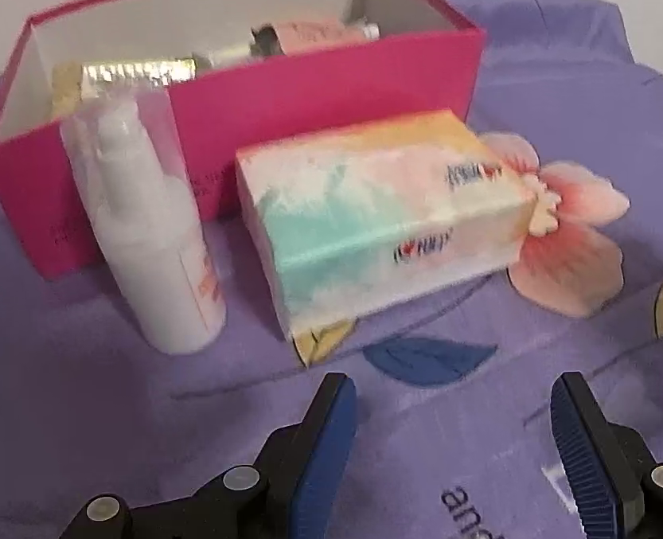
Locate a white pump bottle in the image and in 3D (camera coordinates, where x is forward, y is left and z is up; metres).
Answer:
(154, 232), at (0.176, 0.067, 0.013)

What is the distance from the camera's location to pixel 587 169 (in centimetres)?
30.6

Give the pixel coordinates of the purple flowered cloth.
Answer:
(15, 415)

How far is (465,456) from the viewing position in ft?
0.594

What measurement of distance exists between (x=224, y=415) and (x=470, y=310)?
0.412 ft

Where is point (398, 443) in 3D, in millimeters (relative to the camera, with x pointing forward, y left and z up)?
(187, -24, -70)

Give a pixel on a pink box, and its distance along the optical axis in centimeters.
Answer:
(260, 97), 23.0 centimeters

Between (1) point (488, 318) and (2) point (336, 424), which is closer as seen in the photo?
(2) point (336, 424)

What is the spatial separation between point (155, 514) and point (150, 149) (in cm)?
12.7

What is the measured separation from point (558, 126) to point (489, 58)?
0.142 metres

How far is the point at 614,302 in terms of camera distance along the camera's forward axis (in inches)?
8.85

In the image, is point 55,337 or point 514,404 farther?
point 55,337

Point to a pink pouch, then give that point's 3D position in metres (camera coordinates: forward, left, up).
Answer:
(313, 33), at (0.293, 0.018, 0.152)

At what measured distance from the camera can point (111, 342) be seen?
0.226 m

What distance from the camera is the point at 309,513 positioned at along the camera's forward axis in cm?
8.0

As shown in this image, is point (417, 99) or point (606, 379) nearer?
point (606, 379)

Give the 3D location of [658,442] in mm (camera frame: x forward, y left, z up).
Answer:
(171, -139, -79)

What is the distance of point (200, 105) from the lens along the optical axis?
0.221m

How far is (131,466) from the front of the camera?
18.3 centimetres

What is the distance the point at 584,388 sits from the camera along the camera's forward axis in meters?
0.096

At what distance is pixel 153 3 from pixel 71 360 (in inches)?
10.19

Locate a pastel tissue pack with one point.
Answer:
(373, 208)
